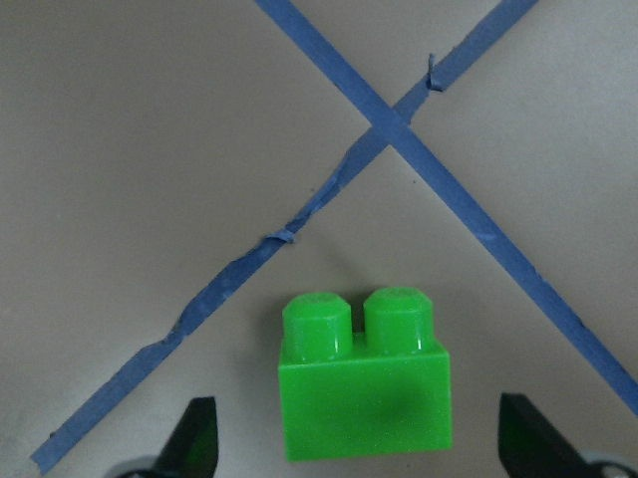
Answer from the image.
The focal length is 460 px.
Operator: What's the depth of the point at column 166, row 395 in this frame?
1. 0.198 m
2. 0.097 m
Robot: 1
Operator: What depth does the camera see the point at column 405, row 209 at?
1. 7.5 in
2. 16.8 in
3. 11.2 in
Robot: 1
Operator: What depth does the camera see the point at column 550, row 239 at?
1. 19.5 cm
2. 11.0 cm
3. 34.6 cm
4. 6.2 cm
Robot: 1
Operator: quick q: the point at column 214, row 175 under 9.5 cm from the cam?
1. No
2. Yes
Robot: 1
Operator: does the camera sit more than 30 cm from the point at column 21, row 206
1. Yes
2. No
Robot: 2
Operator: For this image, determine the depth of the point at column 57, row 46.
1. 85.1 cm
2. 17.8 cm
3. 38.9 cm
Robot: 2
